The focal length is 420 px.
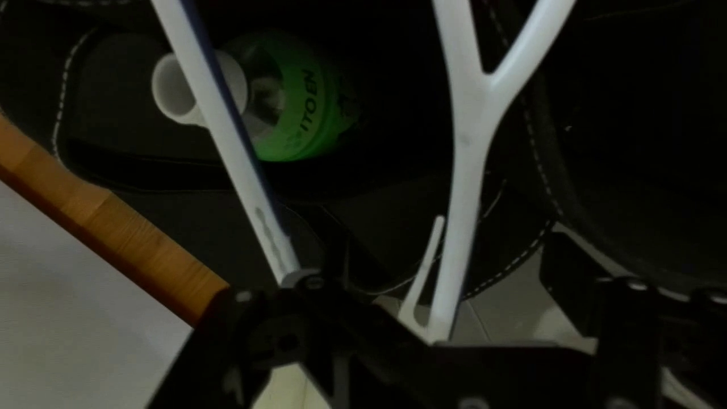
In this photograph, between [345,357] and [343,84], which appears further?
[343,84]

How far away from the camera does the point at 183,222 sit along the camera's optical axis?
0.47 metres

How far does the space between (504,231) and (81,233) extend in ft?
3.40

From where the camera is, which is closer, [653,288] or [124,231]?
[653,288]

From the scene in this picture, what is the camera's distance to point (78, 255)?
869mm

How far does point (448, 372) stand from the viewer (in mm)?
76

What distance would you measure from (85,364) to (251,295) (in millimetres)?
809

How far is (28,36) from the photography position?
0.15 meters

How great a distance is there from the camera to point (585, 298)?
131mm

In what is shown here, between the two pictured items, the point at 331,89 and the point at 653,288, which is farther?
the point at 331,89

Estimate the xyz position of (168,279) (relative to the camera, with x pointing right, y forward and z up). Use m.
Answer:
(-0.469, 0.987, -0.173)

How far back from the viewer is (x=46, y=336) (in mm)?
709

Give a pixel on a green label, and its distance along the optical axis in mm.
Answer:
(301, 108), 188 mm

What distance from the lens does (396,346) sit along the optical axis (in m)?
0.09

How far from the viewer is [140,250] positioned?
962 millimetres

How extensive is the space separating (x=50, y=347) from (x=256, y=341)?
2.638 feet

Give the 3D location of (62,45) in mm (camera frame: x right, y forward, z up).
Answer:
(-110, 151, 58)

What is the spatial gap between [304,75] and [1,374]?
74.3 centimetres
